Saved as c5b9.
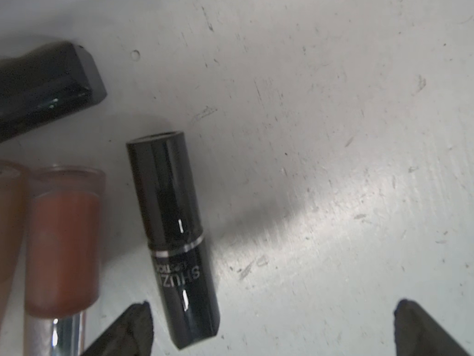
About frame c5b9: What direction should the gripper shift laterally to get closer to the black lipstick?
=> left
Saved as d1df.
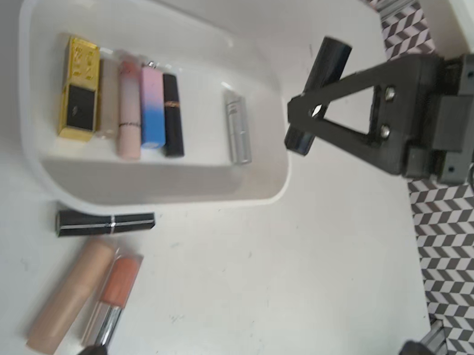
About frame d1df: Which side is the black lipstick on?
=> right
